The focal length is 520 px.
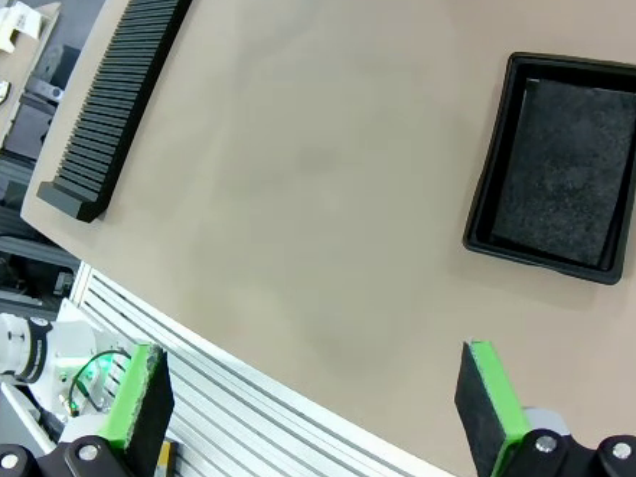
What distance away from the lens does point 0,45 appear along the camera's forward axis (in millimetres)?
1637

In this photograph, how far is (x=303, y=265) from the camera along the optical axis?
0.561 metres

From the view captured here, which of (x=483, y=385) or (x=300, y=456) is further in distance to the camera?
(x=300, y=456)

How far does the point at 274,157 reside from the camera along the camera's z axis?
616 mm

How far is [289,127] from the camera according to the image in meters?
0.613

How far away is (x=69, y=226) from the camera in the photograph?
84.3 cm

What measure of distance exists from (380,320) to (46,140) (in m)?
0.845

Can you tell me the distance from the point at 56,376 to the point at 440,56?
853 mm

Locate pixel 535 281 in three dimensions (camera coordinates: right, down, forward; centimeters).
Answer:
(18.8, 3.9, 42.3)

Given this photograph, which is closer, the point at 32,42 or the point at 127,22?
the point at 127,22

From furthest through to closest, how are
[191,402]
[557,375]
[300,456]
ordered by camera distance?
[191,402] > [300,456] > [557,375]

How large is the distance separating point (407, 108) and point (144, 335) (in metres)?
0.637

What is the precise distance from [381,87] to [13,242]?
177.0 centimetres

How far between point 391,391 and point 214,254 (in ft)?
0.937

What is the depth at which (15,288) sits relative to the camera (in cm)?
221.5

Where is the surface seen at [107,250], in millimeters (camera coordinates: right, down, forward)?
(-328, 21, 767)

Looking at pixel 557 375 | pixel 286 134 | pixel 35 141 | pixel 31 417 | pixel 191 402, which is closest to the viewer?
pixel 557 375

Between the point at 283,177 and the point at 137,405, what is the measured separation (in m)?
0.502

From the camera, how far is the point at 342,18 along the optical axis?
1.980 ft

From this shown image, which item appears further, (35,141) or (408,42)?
(35,141)

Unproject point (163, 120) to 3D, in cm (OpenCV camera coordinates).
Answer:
(-23.6, -18.0, 75.8)

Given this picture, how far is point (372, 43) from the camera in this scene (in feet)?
1.869

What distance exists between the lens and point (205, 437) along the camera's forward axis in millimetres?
786
